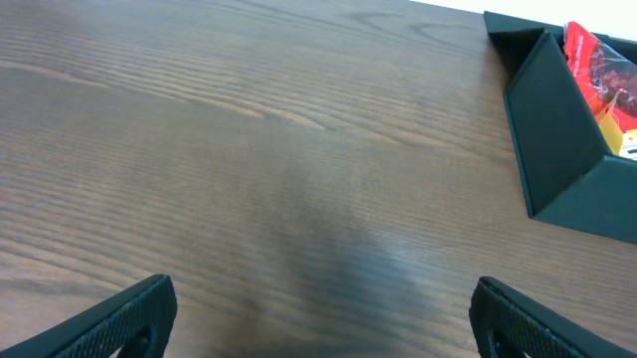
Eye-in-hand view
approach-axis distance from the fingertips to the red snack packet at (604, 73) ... 9.9 inches
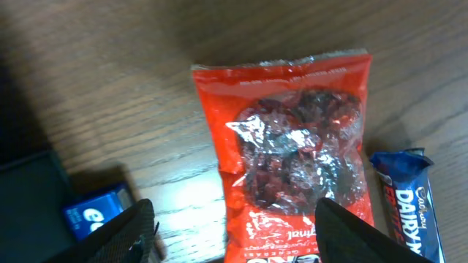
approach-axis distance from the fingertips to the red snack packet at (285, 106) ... 2.4 inches
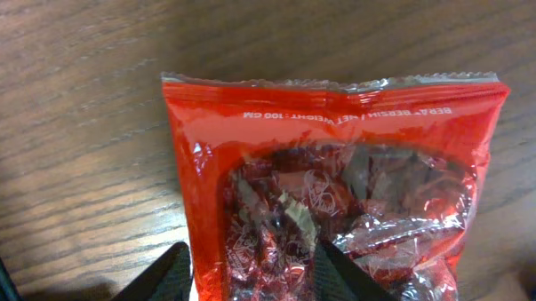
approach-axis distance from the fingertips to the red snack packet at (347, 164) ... 0.5 inches
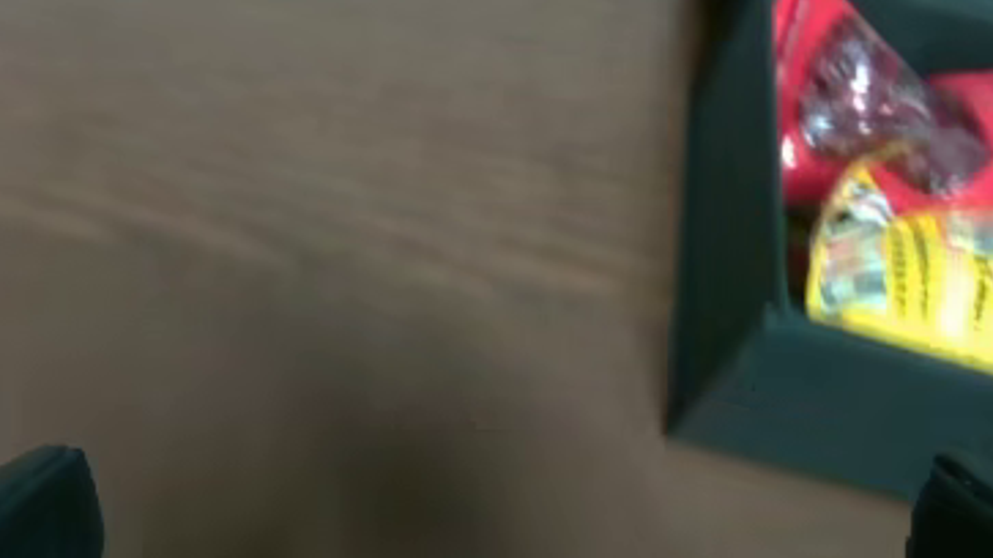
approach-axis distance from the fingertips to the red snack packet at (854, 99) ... 9.5 inches
